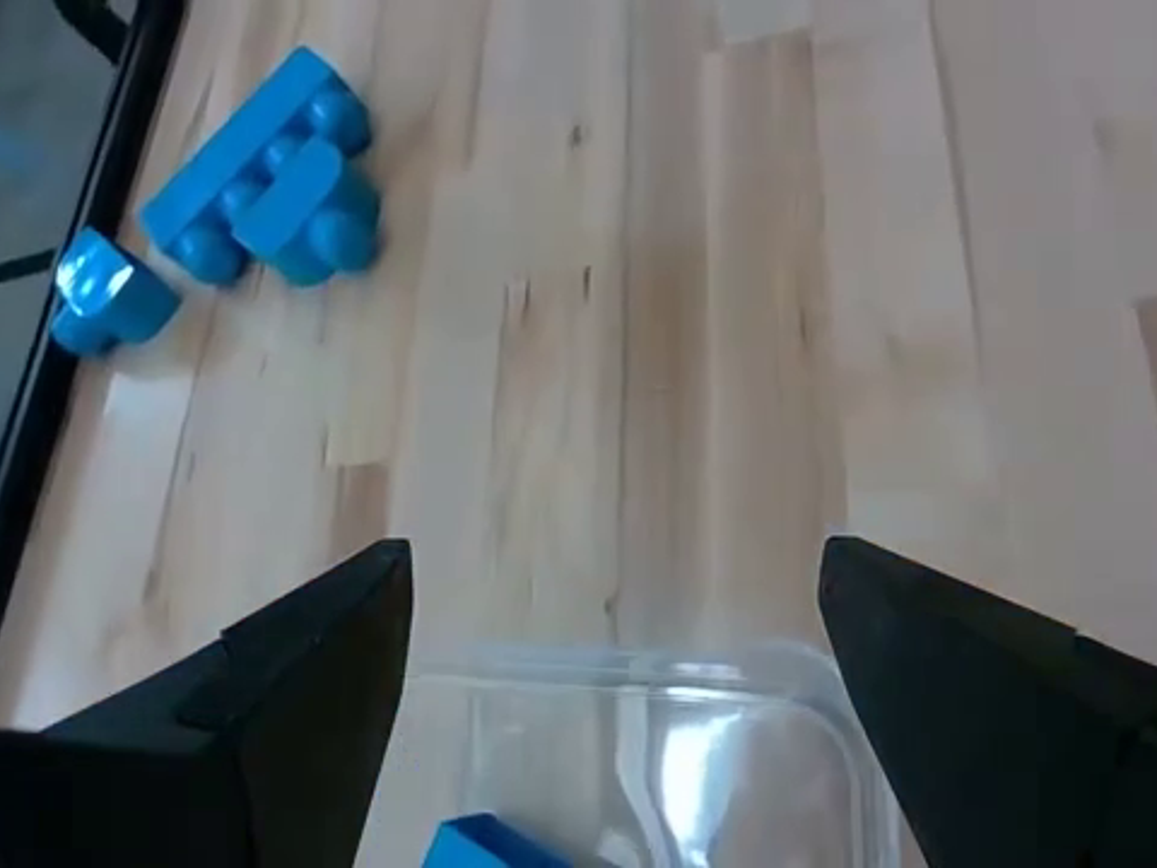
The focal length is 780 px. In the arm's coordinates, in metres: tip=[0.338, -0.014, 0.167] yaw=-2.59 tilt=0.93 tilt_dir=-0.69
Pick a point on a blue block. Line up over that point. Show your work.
Blue block: at (302, 107)
Spot straight below the gripper: (781, 736)
Offset right in the picture ≈ -0.182 m
Offset up in the picture ≈ 0.298 m
Picture right, in the arm's axes = (cos(yaw), sin(yaw)) = (cos(-2.59), sin(-2.59)) = (-0.852, -0.524)
Picture up, in the arm's axes = (-sin(yaw), cos(yaw)) = (0.524, -0.852)
Move = offset right × picture right + offset up × picture up = -0.182 × (-0.852, -0.524) + 0.298 × (0.524, -0.852) = (0.311, -0.159) m
Goal = tip + move = (0.338, -0.014) + (0.311, -0.159) = (0.649, -0.173) m
Distance to move = √(0.311² + (-0.159)²) = 0.349 m
Already lined up (within 0.02 m)? 0.349 ≥ 0.02, so no
